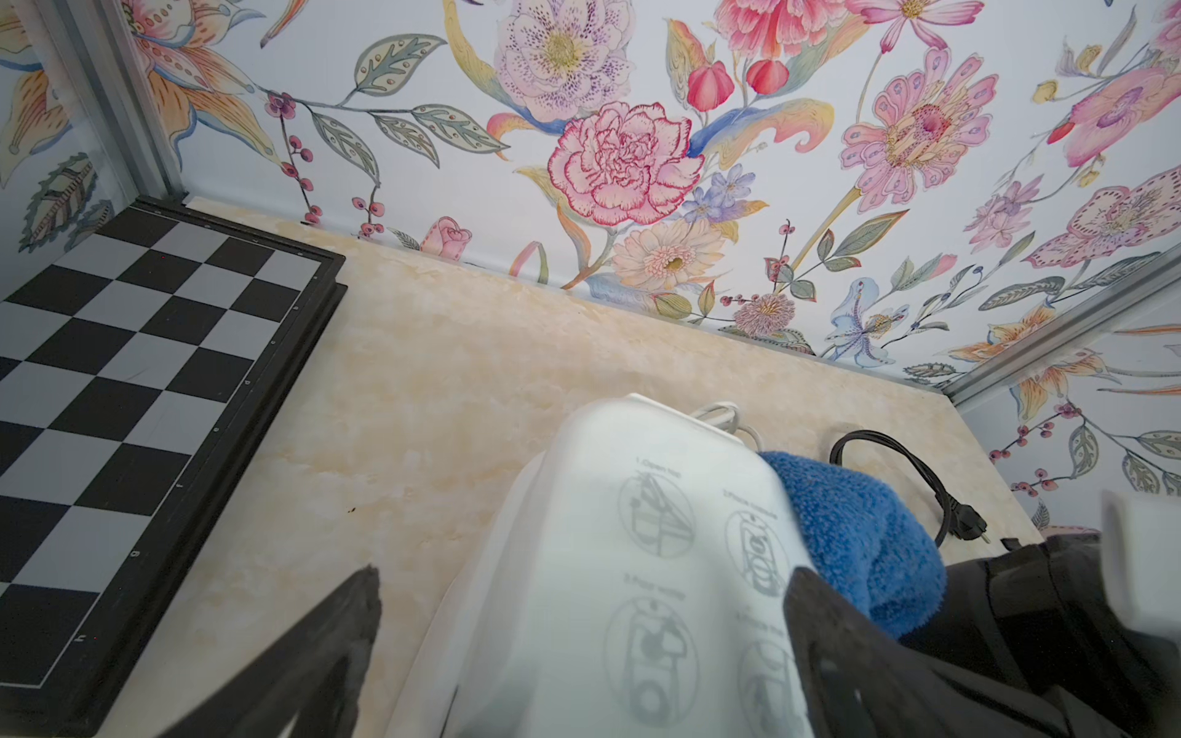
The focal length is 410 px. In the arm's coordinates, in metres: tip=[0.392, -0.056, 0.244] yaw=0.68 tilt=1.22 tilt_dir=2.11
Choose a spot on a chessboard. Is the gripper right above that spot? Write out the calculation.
Chessboard: pixel (140, 395)
Going straight down, the gripper lands at: (585, 594)
Gap right in the picture: about -0.223 m
Gap up in the picture: about 0.129 m
Picture right, in the arm's axes = (cos(yaw), sin(yaw)) = (cos(0.68), sin(0.68)) = (0.778, 0.629)
Picture up, in the arm's axes = (-sin(yaw), cos(yaw)) = (-0.629, 0.778)
Move = gap right * picture right + gap up * picture up = -0.223 * (0.778, 0.629) + 0.129 * (-0.629, 0.778) = (-0.255, -0.040) m
Target = tip + move = (0.392, -0.056) + (-0.255, -0.040) = (0.137, -0.096) m
Distance to move = sqrt((-0.255)^2 + (-0.040)^2) = 0.258 m
Lined up (within 0.02 m)? 0.258 >= 0.02, so no
